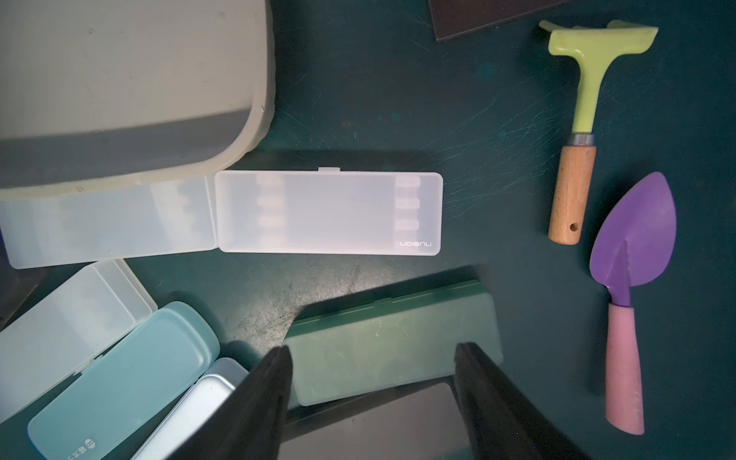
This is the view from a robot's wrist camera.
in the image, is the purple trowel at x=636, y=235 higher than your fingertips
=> Yes.
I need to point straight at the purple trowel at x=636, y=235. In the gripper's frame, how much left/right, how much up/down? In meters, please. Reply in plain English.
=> The in-plane displacement from the gripper axis to the purple trowel at x=636, y=235 amounts to 0.244 m to the right and 0.029 m down.
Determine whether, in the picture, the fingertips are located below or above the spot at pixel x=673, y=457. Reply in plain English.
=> The fingertips appear above the spot at pixel x=673, y=457 in the picture.
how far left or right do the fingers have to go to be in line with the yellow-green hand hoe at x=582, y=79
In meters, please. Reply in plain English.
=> To be in line with the yellow-green hand hoe at x=582, y=79, the fingertips should slide 0.168 m to the right.
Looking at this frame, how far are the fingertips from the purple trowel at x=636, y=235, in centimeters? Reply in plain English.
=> Measured at the fingertips, my distance to the purple trowel at x=636, y=235 is 28.7 cm.
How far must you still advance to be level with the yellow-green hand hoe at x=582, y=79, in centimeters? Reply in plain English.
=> Depth-wise, along the approach, the yellow-green hand hoe at x=582, y=79 lies in front of the fingers by 17.2 cm.
